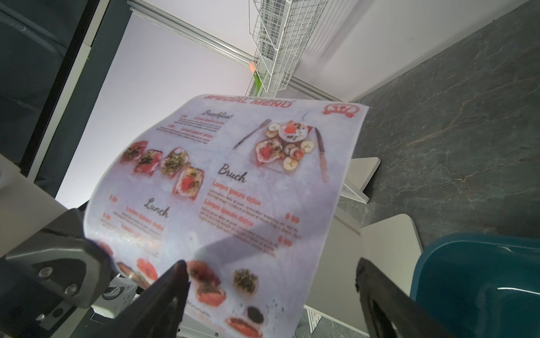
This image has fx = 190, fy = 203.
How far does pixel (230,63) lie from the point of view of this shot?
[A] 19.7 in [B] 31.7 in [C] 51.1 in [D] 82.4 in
[B]

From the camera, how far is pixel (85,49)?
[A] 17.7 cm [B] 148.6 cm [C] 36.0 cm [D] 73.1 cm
[B]

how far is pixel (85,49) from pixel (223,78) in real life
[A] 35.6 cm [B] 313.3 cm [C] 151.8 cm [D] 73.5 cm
[C]

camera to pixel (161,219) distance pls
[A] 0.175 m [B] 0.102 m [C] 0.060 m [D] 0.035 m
[B]

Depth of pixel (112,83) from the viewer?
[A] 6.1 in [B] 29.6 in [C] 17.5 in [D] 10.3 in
[B]

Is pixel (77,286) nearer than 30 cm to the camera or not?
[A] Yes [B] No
[A]

